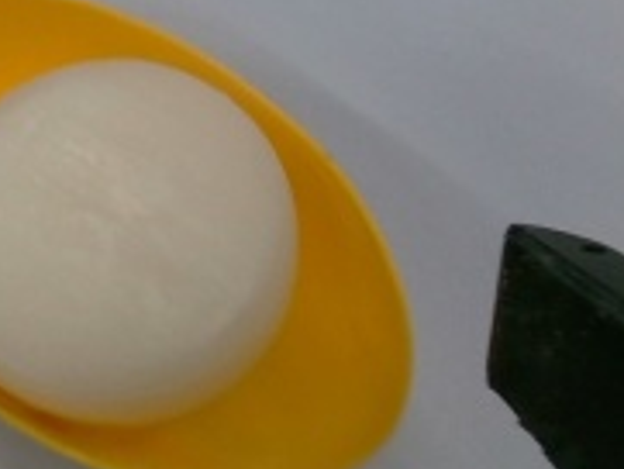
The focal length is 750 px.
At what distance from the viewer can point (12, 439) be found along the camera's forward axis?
167 mm

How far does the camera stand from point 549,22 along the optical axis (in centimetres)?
21.7

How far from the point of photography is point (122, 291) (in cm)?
11.7

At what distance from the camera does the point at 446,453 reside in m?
0.177

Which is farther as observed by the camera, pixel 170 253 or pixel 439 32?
pixel 439 32

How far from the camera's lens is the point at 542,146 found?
0.204 metres

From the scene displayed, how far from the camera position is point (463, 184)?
19.9 centimetres

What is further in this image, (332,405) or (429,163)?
(429,163)

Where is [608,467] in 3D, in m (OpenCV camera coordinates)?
(0.029, 0.023, 0.083)

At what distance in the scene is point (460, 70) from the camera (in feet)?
0.688

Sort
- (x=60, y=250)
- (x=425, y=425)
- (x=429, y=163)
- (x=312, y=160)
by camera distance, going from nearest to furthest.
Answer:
1. (x=60, y=250)
2. (x=312, y=160)
3. (x=425, y=425)
4. (x=429, y=163)

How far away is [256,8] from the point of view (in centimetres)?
21.1

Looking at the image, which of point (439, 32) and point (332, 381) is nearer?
point (332, 381)

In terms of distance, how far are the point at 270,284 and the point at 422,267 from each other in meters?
0.072

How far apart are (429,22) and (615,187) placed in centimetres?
6.3

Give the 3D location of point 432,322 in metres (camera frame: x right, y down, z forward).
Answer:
(0.027, 0.021, 0.187)

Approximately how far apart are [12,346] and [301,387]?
0.170ft

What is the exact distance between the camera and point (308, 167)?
0.143m

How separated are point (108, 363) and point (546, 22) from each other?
0.157 meters

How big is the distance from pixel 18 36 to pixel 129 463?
92 millimetres

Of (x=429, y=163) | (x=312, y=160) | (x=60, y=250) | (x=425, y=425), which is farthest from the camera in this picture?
(x=429, y=163)

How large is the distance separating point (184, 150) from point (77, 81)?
0.082 ft

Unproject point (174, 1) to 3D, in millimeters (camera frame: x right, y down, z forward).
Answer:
(-39, -66, 209)
